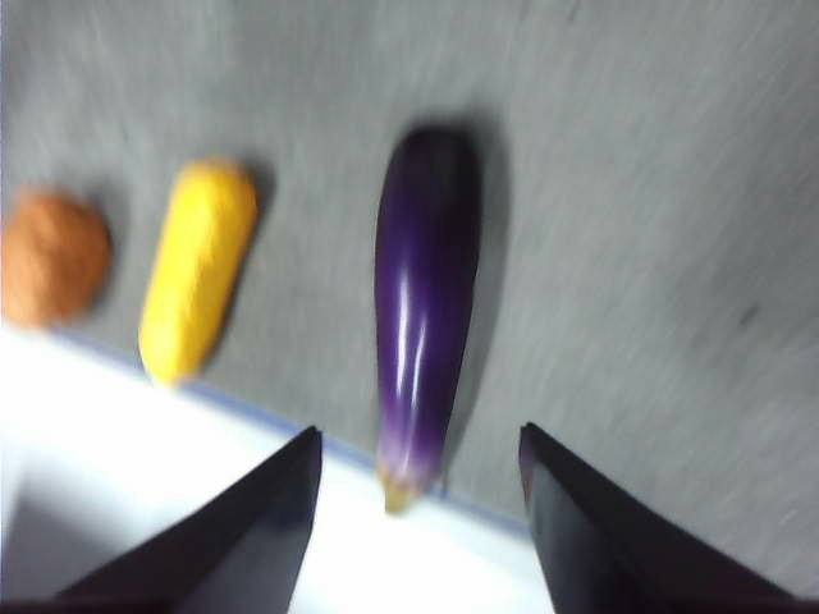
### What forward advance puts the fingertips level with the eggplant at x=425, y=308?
0.134 m from the fingertips.

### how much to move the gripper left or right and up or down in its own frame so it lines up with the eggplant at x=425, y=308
Go 0.002 m right and 0.022 m down.

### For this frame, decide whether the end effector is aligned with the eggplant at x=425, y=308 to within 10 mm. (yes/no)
No

